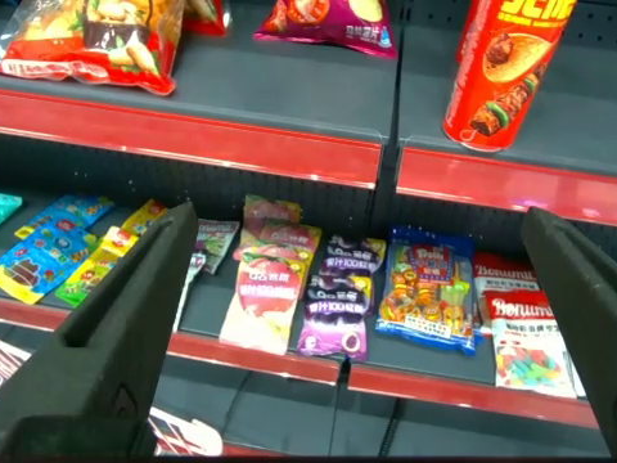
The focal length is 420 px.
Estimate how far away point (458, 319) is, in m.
0.69
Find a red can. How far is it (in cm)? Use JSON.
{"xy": [516, 27], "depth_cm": 29.8}
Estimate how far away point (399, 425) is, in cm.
97.6
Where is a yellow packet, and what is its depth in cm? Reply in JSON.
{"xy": [118, 239], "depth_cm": 75.6}
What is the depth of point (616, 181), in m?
0.34
